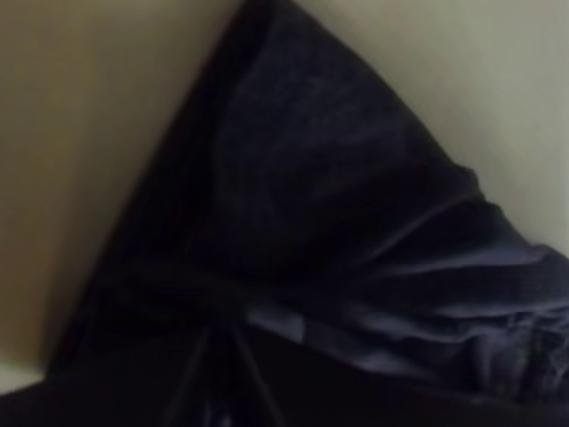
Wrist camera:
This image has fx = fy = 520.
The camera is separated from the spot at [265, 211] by 171 mm.
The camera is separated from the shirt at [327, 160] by 182 mm.
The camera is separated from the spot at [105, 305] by 148 mm.
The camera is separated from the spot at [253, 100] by 159 mm.
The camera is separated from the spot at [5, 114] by 121 mm.
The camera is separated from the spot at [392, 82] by 210 mm.
